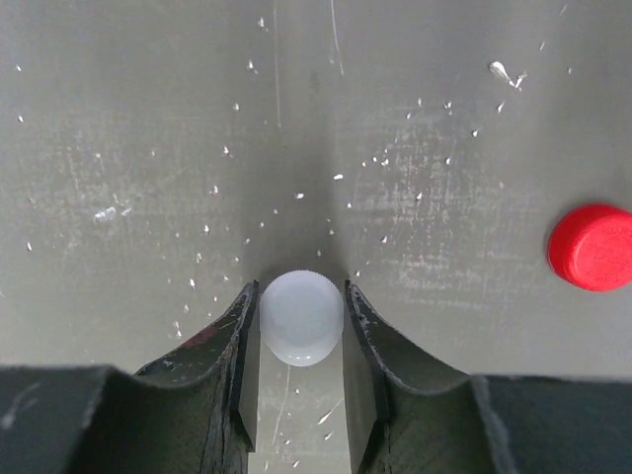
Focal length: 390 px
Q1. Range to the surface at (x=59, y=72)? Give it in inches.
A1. The camera is 5.1 in from the surface at (x=59, y=72).

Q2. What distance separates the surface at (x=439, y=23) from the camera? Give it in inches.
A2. That's 5.0 in.

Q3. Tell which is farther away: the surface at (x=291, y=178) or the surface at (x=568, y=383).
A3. The surface at (x=291, y=178), by depth.

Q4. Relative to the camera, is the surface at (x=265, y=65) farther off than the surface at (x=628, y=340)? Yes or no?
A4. no

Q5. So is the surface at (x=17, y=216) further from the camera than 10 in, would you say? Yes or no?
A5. no

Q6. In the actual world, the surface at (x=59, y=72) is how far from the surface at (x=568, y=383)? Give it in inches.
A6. It comes to 6.4 in.

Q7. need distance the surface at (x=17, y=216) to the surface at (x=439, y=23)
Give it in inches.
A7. Approximately 6.6 in.

